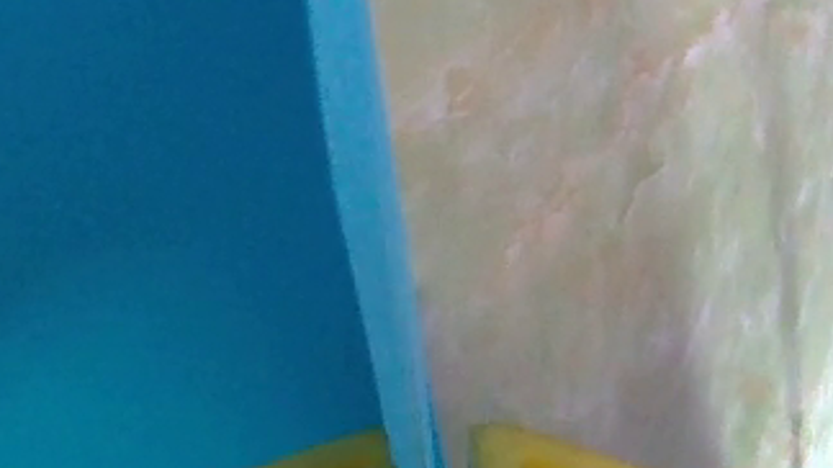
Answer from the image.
The gap between the jaw tips and the blue paper at (x=6, y=248) is about 0.047 metres.
